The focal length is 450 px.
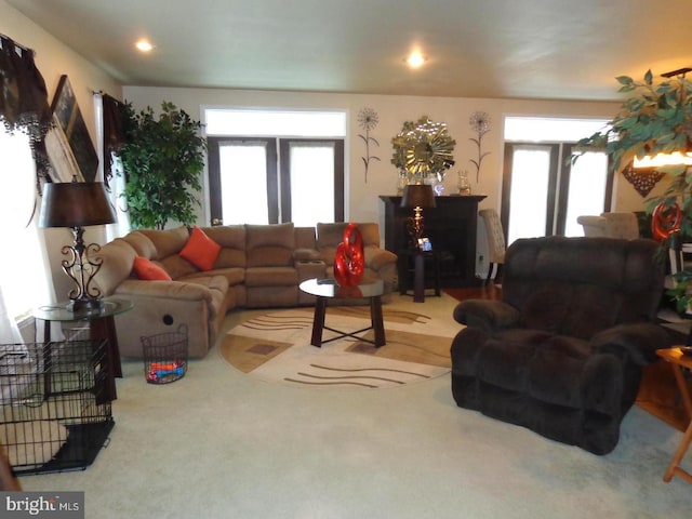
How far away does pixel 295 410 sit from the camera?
2.77 m

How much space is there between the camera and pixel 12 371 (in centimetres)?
294

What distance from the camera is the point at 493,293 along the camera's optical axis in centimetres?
592

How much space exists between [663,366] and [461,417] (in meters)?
1.90

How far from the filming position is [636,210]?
7094 millimetres

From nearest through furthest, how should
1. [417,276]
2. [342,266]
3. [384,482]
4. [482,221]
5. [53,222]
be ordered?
[384,482] < [53,222] < [342,266] < [417,276] < [482,221]

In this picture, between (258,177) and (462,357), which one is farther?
(258,177)

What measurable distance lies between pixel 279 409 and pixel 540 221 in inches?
223

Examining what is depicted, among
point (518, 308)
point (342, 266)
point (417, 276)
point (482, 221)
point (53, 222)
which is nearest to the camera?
point (53, 222)

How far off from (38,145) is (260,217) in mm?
3239

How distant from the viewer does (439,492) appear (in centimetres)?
203

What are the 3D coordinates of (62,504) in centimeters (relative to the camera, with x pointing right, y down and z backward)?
(-120, 103, -190)

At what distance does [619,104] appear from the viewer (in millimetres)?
6875

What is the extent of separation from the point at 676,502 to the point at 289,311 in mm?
3752

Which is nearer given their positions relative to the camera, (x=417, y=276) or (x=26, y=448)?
(x=26, y=448)

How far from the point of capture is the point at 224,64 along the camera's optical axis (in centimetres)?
468

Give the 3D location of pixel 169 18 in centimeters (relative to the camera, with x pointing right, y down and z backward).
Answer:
(-134, -182, -341)

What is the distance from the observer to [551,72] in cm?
499

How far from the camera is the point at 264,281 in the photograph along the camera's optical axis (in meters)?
5.06

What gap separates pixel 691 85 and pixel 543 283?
1.99m

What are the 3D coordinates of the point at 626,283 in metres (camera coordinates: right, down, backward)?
(1.71, 0.15, -2.74)

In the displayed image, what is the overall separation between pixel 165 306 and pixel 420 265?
299cm
